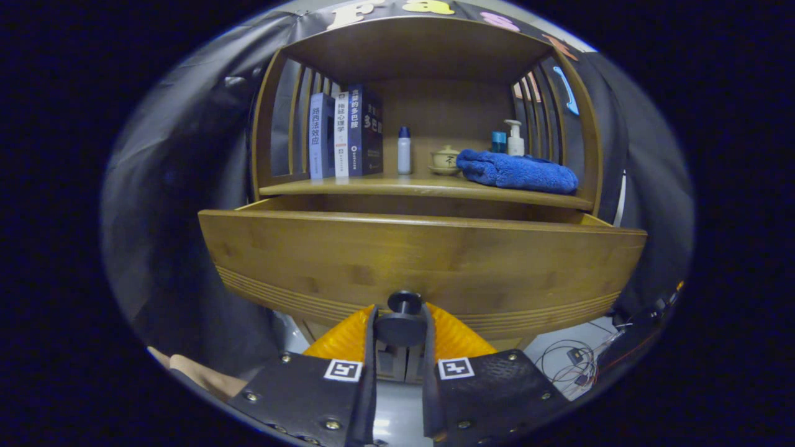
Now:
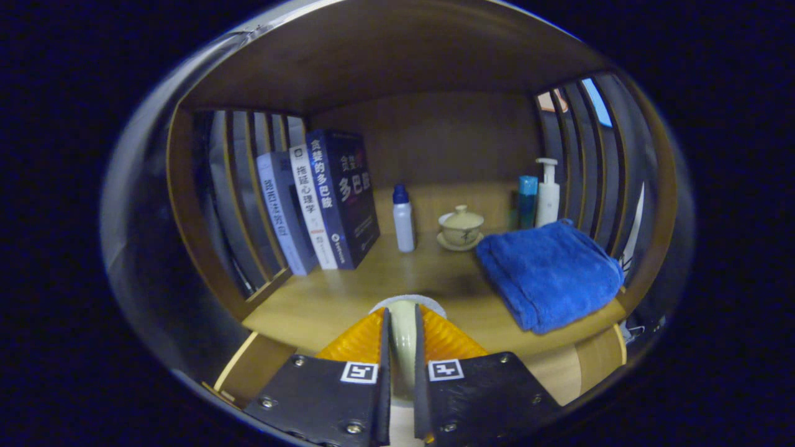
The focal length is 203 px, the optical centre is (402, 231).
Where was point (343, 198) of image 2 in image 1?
[365, 126]
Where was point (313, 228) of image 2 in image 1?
[339, 143]
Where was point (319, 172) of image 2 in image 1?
[354, 107]
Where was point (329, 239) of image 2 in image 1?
[348, 150]
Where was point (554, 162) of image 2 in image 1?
[518, 123]
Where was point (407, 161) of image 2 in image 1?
[412, 120]
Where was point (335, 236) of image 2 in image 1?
[354, 147]
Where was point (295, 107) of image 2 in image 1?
[339, 77]
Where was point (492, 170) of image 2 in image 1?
[474, 131]
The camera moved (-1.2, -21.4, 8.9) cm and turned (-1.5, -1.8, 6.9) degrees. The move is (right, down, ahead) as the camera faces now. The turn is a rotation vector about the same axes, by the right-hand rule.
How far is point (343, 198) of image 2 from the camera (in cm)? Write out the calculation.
Match in image 1: (365, 126)
Lens distortion: too large to triangulate
Depth by eye ≈ 30.7 cm
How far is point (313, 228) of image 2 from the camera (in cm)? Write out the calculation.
Match in image 1: (339, 143)
Lens distortion: too large to triangulate
Depth by eye ≈ 31.2 cm
